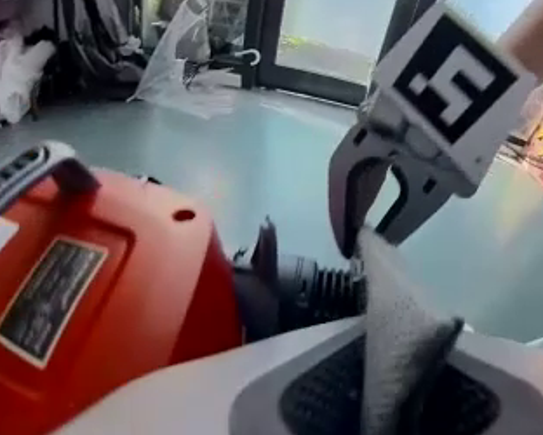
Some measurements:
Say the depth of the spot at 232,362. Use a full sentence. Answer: In camera coordinates, the spot at 232,362 has a depth of 8.1 centimetres.
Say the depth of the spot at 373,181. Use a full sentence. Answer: In camera coordinates, the spot at 373,181 has a depth of 20.0 centimetres.
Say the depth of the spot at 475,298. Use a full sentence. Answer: In camera coordinates, the spot at 475,298 has a depth of 56.6 centimetres.
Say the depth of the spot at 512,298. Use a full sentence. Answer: In camera coordinates, the spot at 512,298 has a depth of 54.6 centimetres.
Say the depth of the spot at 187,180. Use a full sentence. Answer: In camera coordinates, the spot at 187,180 has a depth of 89.1 centimetres.
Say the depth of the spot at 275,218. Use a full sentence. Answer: In camera coordinates, the spot at 275,218 has a depth of 79.0 centimetres.
